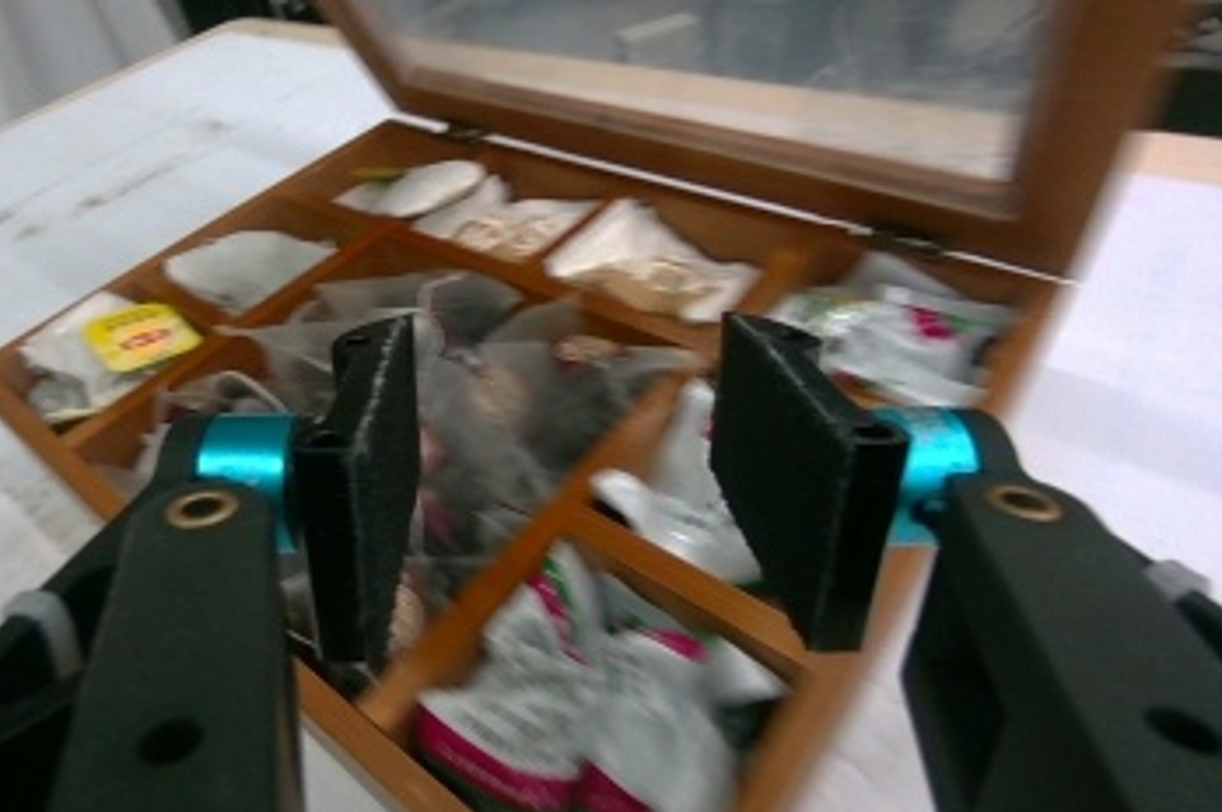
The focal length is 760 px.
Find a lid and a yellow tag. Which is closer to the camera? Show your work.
Lid: at (926, 117), depth ≈ 18.0 cm
Yellow tag: at (145, 334), depth ≈ 23.9 cm
Comparison: 18.0 < 23.9
Closer to the camera: lid
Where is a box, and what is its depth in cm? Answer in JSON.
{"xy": [803, 166], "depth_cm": 21.9}
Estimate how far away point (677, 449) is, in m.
0.181
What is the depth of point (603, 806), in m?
0.128
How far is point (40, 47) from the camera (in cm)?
159.3
